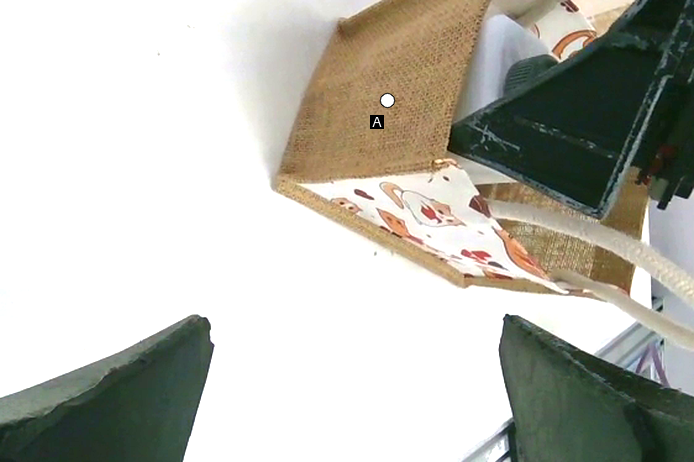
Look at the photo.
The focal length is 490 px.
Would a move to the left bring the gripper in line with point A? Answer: no
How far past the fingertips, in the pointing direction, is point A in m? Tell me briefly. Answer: About 0.162 meters, forward only.
